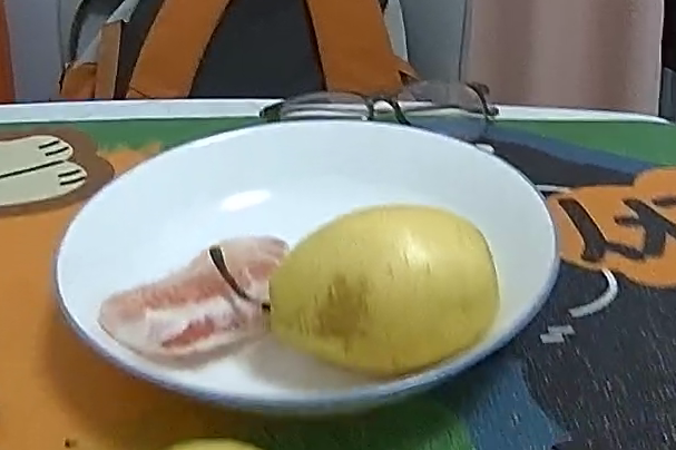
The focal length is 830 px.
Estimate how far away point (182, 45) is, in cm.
78.1
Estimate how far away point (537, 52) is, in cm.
151.7
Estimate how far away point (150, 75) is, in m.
0.774
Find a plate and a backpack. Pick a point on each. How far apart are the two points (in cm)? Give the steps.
Plate: at (285, 181), depth ≈ 41.2 cm
Backpack: at (242, 15), depth ≈ 78.6 cm
Gap in the image plane ≈ 19.4 cm
Depth gap = 78.6 - 41.2 = 37.4 cm
Total distance = √(gap in the image plane² + depth gap²) = √(19.4² + 37.4²) = 42.1 cm
